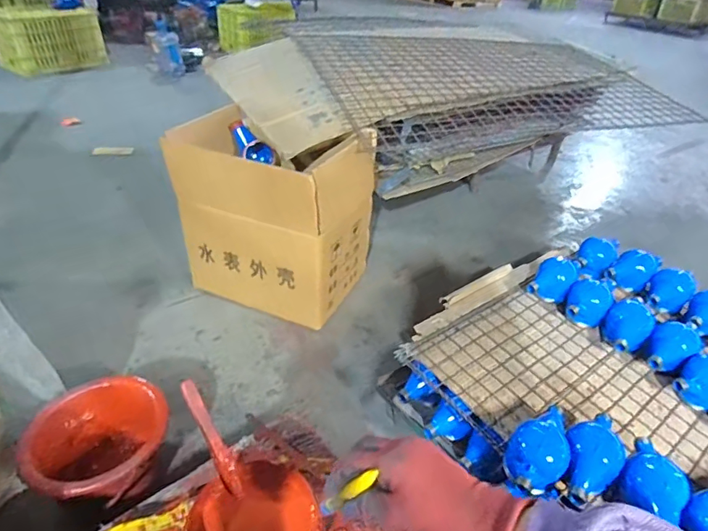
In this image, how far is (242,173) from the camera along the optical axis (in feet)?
3.509

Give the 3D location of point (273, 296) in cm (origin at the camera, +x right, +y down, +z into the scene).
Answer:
(-21.0, 8.0, 124.6)

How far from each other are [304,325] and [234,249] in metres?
0.266

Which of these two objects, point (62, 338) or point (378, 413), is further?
point (62, 338)

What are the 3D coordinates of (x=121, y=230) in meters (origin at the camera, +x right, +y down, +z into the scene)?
(-0.852, -0.129, 1.787)

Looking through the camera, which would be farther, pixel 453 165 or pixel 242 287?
pixel 453 165

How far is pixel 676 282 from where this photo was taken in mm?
1003

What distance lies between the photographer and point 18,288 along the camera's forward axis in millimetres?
1433

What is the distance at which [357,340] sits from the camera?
1.236 m

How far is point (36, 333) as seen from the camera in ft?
3.993

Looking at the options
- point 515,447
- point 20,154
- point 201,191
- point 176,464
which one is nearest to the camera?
point 515,447

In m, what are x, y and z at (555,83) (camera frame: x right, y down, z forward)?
(0.643, -0.582, 1.470)

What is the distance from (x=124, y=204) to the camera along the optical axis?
1.967 m

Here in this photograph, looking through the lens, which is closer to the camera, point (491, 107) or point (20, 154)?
point (491, 107)

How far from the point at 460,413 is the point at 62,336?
40.05 inches

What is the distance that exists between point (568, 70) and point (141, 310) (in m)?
1.571

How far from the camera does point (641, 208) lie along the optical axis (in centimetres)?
182.8

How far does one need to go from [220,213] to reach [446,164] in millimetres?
830

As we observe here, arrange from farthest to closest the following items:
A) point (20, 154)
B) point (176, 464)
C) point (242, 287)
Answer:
point (20, 154) → point (242, 287) → point (176, 464)

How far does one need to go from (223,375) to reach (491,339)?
2.021ft

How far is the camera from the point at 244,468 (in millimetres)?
595

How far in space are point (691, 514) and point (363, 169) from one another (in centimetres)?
93.2

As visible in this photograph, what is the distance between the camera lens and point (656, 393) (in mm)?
848
